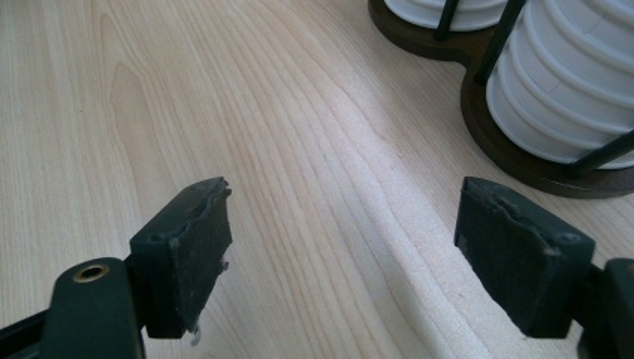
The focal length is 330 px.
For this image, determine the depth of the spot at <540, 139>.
about 145 mm
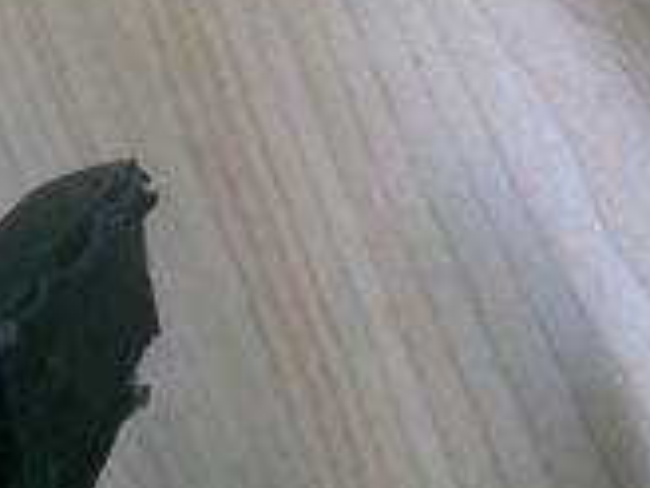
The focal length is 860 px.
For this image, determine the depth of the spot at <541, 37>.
about 168 mm
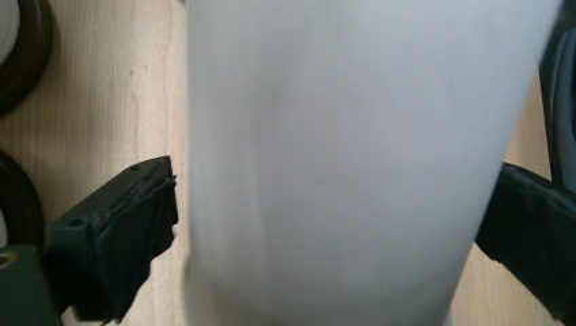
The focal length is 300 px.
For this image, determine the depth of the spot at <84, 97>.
about 153 mm
